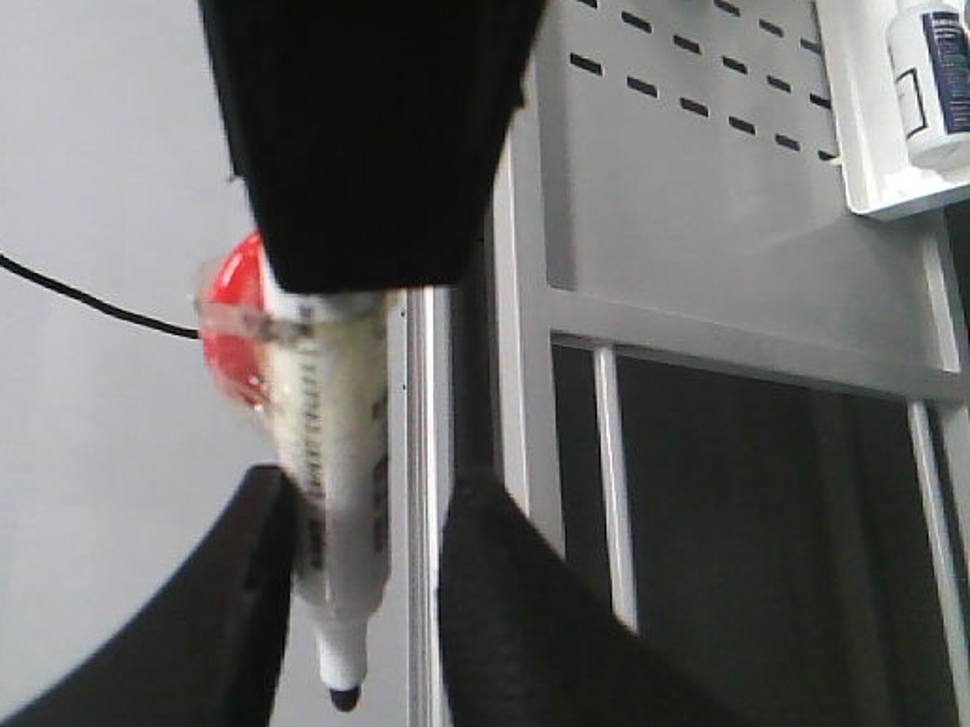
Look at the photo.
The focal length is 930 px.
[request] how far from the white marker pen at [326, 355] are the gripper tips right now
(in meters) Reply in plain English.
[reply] The gap from the gripper tips to the white marker pen at [326, 355] is around 0.025 m.
